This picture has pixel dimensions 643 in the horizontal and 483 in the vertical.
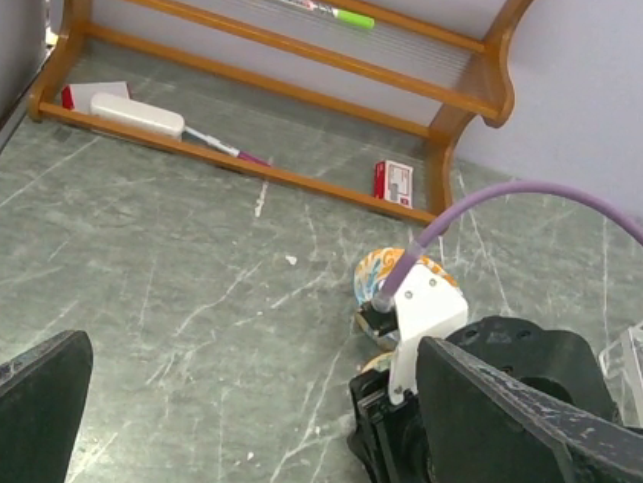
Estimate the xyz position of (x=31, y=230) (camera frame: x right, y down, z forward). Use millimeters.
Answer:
(-278, -12, 547)

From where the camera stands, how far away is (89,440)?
0.444m

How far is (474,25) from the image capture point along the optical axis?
73.9cm

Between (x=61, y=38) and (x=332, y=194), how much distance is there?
358mm

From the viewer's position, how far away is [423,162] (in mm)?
827

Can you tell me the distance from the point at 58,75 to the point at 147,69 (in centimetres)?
12.3

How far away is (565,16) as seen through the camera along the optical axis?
72.5 centimetres

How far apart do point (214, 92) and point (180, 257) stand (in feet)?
0.912

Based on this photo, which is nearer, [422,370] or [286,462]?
[422,370]

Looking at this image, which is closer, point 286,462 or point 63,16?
point 286,462

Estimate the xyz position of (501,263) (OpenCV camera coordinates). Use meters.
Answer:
(0.217, 0.028, 0.752)

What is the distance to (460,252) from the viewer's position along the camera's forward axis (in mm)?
739

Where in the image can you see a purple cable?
(559, 190)

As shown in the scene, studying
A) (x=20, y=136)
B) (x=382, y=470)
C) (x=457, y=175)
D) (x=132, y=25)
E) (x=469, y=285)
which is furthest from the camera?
(x=457, y=175)

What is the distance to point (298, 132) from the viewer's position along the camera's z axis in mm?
778

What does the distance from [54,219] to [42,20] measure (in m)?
0.289

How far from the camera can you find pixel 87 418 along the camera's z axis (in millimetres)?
455

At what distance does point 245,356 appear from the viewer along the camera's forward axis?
0.542 meters
